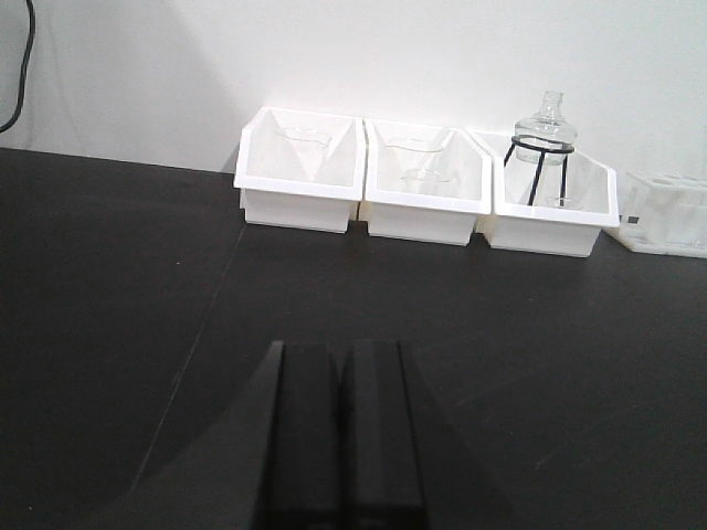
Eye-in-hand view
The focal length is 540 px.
The z-distance from the camera to pixel (495, 420) is 40 cm.
Pixel (464, 20) lies at roughly 78 cm from the camera.
From where the picture was taken, pixel (69, 440) is about 33 cm away.
Taking depth into account, pixel (69, 440) and pixel (244, 444) are 31 cm apart.
The depth of pixel (61, 216) is 64 cm.
The 3D distance between pixel (295, 198) and pixel (308, 389) comes to 58 cm.
